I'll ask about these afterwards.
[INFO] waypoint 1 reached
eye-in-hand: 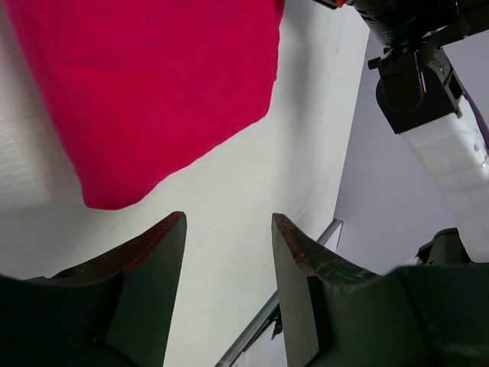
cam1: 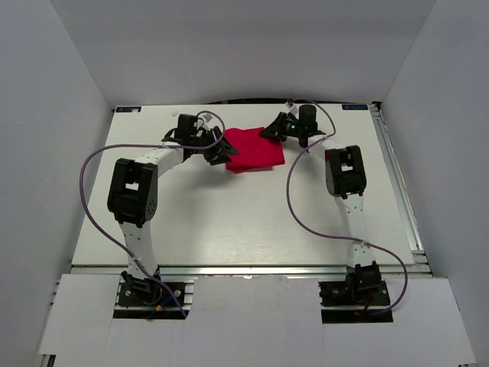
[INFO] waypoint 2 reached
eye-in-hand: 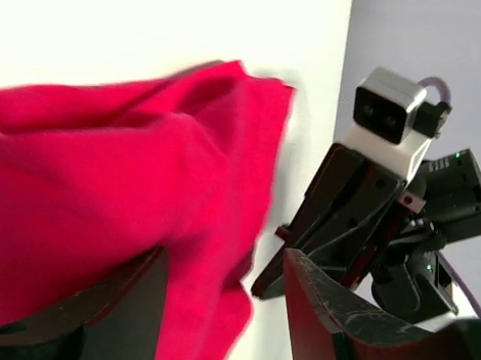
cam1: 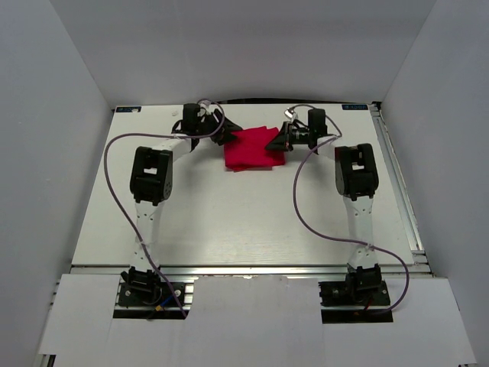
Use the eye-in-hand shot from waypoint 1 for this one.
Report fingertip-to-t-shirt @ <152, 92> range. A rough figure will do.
3 in
